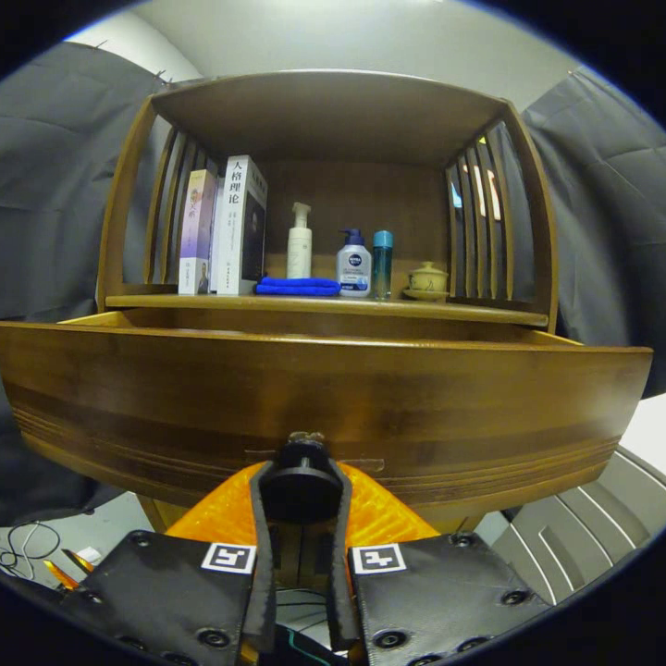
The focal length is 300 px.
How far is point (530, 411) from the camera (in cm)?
14.5
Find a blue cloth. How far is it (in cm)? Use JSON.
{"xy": [302, 285], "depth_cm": 47.7}
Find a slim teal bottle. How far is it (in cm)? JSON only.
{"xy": [380, 280], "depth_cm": 53.4}
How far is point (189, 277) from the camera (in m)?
0.433
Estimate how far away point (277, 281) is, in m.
0.475
